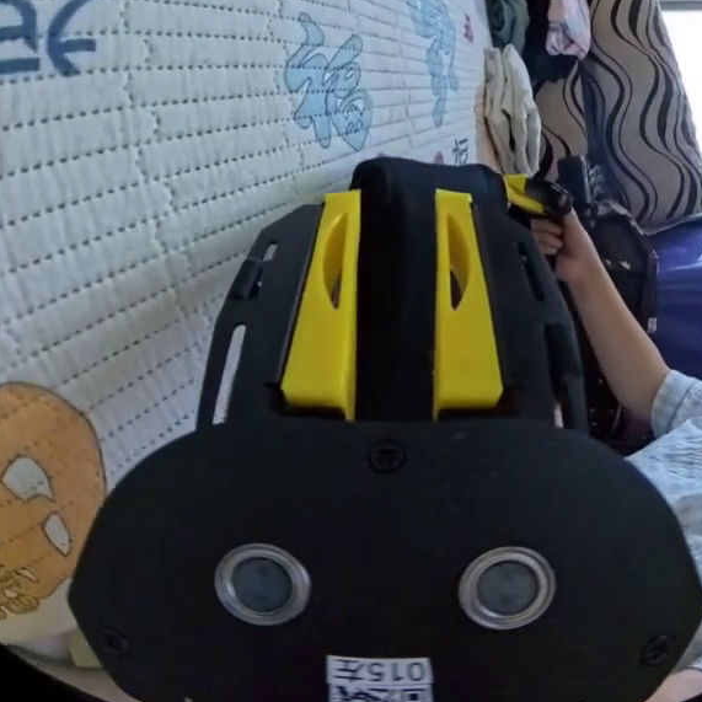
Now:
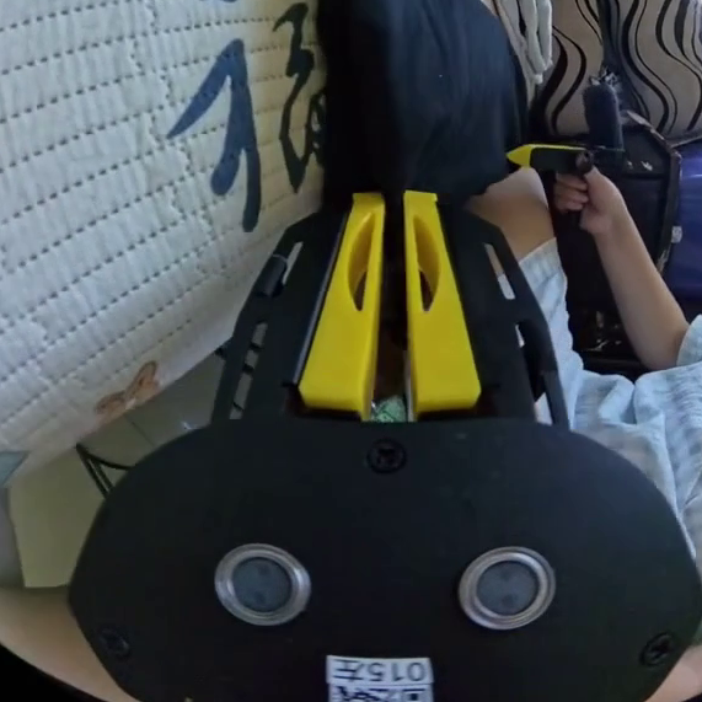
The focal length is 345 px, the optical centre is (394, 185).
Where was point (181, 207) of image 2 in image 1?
hidden
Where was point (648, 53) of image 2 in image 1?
[631, 146]
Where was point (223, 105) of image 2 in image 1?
hidden
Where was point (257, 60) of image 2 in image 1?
hidden
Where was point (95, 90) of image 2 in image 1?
[179, 393]
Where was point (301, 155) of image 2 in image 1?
hidden
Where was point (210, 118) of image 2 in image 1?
hidden
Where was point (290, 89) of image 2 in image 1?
hidden
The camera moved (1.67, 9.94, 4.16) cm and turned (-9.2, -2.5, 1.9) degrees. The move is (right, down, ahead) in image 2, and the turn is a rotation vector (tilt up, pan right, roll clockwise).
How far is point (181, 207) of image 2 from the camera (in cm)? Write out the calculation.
In image 1: hidden, so can't triangulate
Estimated depth ≈ 11.4 cm
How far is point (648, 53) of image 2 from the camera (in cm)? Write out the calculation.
In image 1: (631, 146)
Lens distortion: too large to triangulate
Estimated depth ≈ 79.3 cm
